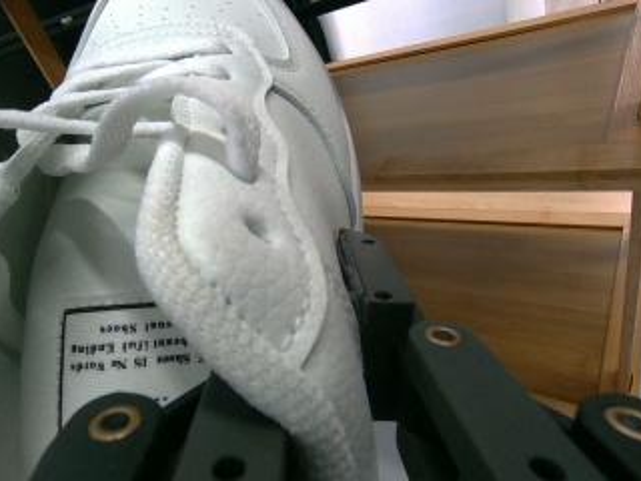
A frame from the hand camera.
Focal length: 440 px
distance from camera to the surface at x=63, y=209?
~9.8 centimeters
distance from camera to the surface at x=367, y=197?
~58.2 centimeters
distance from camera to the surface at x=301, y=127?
~12.2 centimeters
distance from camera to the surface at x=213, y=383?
~6.4 centimeters
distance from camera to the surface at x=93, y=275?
~9.1 centimeters
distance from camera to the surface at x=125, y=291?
~9.0 centimeters
